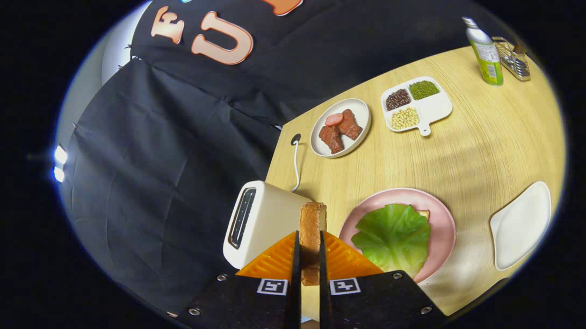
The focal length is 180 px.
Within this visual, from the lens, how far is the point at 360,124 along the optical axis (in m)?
0.428

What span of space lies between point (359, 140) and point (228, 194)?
814 millimetres

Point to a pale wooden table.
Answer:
(488, 138)

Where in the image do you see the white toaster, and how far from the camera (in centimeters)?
[262,221], 31.0 centimeters

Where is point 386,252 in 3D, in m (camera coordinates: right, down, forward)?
(0.135, 0.152, 0.203)

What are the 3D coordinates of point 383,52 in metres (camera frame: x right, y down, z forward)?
(0.298, -0.441, 0.424)

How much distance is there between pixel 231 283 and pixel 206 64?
1.013m

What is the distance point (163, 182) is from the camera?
0.747m

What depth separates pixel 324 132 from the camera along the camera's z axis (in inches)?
19.73

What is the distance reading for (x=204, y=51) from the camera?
1.962ft

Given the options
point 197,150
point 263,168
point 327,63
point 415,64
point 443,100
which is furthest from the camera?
point 263,168

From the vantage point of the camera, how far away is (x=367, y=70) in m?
0.534

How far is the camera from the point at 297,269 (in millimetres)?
86

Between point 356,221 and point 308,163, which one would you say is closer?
point 356,221

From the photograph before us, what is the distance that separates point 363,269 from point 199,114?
1103mm

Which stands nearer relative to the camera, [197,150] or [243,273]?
[243,273]

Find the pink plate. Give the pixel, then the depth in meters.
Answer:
(442, 227), 0.166 meters

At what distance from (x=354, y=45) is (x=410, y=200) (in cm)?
58.0

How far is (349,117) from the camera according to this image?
0.456m

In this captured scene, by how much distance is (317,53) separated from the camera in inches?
20.99

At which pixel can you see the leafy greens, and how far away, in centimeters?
(394, 235), 21.1 centimeters

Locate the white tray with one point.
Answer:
[520, 224]
